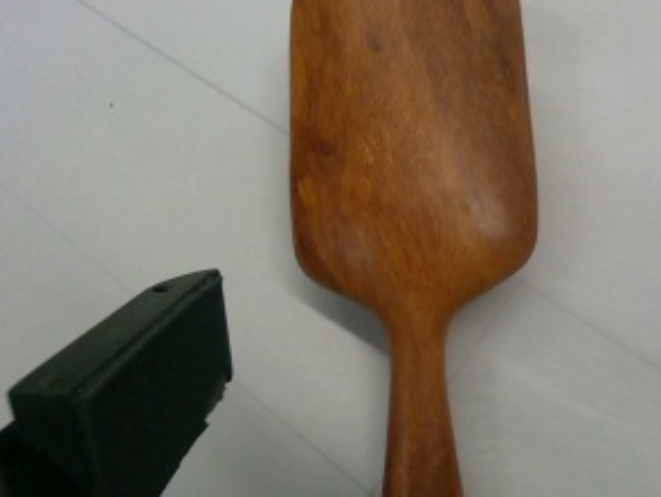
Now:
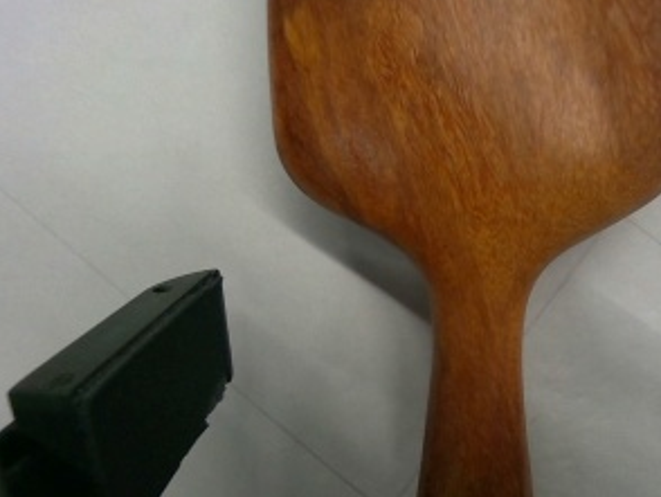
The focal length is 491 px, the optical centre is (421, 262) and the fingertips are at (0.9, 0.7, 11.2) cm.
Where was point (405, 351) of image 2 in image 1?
[375, 377]
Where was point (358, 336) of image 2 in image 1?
[344, 369]
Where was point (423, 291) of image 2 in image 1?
[382, 334]
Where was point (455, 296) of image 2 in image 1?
[398, 335]
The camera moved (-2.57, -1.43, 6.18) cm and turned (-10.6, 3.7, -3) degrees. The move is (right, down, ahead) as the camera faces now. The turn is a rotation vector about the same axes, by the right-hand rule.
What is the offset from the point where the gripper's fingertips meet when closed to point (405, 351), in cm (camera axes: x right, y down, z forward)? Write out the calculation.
Same point in image 1: (375, 377)
Lens distortion: small
Without the rotation = (375, 377) rotated by (10.6, -3.7, 3) degrees = (341, 281)
Parallax in y = 281 - 351 = -70 px
Pixels from centre = 281 - 262 = 19 px
Depth = (focal length * move down - pixels from centre * move ahead) / parallax = (491 * (-1.43) - 19 * 6.18) / (-70) = (-702.13 - 117.42) / (-70) = -819.55 / (-70) = 11.7 cm
Right of the camera = (x - centre x) * depth / focal length = (405 - 421) * 11.7 / 491 = -0.4 cm
Down from the camera = (y - centre y) * depth / focal length = (351 - 262) * 11.7 / 491 = 2.1 cm
From the fingertips = (right, down, depth) - fingertips = (-0.4, 2.1, 11.7) - (0.9, 0.7, 11.2) = (-1.3, 1.4, 0.5) cm
Is that point where the fingertips would close? maybe
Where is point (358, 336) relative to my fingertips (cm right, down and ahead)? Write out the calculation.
Same point in image 1: (344, 369)
Lens distortion: small
Without the rotation = (344, 369) rotated by (10.6, -3.7, 3) degrees = (310, 272)
Parallax in y = 272 - 336 = -64 px
Pixels from centre = 272 - 262 = 10 px
Depth = (focal length * move down - pixels from centre * move ahead) / parallax = (491 * (-1.43) - 10 * 6.18) / (-64) = (-702.13 - 61.8) / (-64) = -763.93 / (-64) = 11.9 cm
Right of the camera = (x - centre x) * depth / focal length = (358 - 421) * 11.9 / 491 = -1.5 cm
Down from the camera = (y - centre y) * depth / focal length = (336 - 262) * 11.9 / 491 = 1.8 cm
From the fingertips = (right, down, depth) - fingertips = (-1.5, 1.8, 11.9) - (0.9, 0.7, 11.2) = (-2.4, 1.1, 0.7) cm
Is that point where the fingertips would close? maybe
